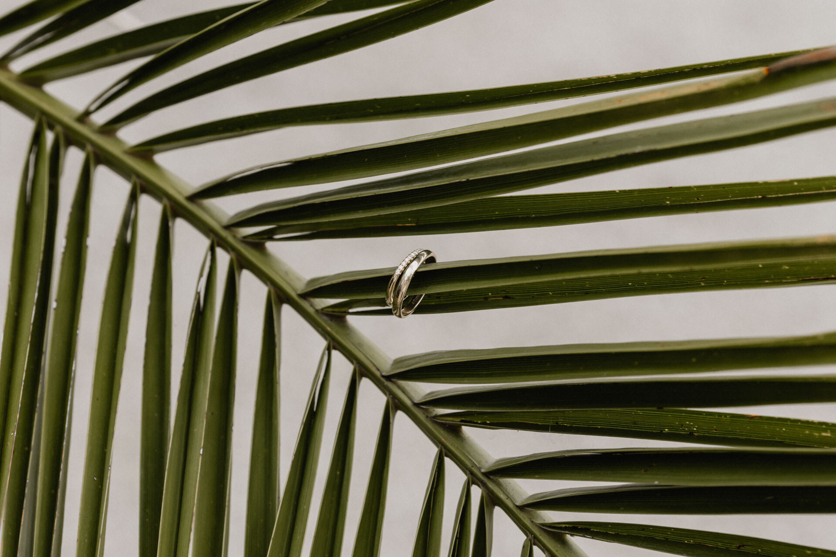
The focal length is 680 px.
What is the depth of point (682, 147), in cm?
14.5
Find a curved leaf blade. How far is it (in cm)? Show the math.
Position in the image: (443, 100)
Edges: (137, 145), (804, 50)
Span in pixels = sqrt((804 - 137)^2 + (145 - 50)^2) = 674 px
True span: about 20.2 cm
Depth = focal length * true span / span in pixels = 680 * 20.2 / 674 = 20.4 cm
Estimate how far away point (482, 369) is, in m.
0.196
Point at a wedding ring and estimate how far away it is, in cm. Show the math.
Position in the image: (404, 283)
Edges: (394, 314), (419, 249)
Span in pixels = sqrt((419 - 394)^2 + (314 - 249)^2) = 70 px
True span: about 2.0 cm
Depth = focal length * true span / span in pixels = 680 * 2.0 / 70 = 19.4 cm
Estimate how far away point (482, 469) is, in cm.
21.4
